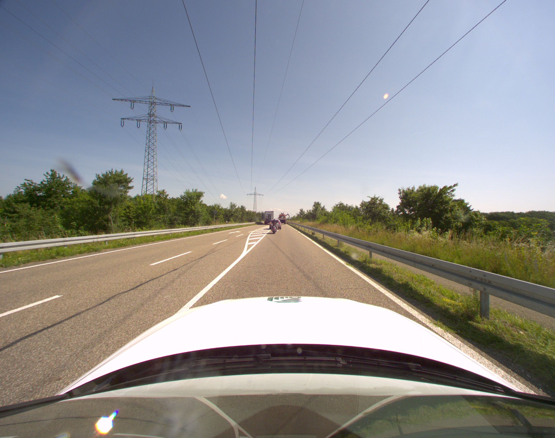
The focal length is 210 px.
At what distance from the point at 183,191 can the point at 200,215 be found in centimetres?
463

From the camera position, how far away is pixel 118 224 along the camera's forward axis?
66.8 feet

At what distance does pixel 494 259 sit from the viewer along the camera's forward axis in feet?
19.6

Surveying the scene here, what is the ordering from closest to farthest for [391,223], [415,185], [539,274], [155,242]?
1. [539,274]
2. [155,242]
3. [415,185]
4. [391,223]

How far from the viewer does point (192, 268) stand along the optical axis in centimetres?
663

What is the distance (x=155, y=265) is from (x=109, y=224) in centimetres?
1746

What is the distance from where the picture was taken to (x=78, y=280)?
17.6 feet

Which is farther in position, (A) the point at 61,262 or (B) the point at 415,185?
(B) the point at 415,185

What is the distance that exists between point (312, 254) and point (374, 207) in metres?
27.2

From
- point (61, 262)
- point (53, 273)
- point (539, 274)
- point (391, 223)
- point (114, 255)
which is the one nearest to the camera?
point (539, 274)

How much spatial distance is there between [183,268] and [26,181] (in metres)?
34.1

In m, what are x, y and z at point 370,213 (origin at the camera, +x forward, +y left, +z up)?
(33.31, -14.37, 0.74)

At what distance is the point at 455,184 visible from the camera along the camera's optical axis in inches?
799

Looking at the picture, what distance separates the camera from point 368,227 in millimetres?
16374

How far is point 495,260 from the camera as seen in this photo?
19.5 ft

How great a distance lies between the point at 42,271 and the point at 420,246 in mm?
13862

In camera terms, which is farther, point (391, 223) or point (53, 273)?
point (391, 223)

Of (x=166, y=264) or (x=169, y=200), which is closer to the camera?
(x=166, y=264)

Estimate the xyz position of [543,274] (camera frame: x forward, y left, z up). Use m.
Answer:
(4.93, -6.23, -1.33)

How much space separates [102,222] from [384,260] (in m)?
24.7

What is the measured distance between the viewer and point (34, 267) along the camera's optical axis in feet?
22.6

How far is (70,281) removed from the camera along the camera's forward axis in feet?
17.3

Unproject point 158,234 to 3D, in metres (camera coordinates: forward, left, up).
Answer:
(15.40, 9.10, -1.20)
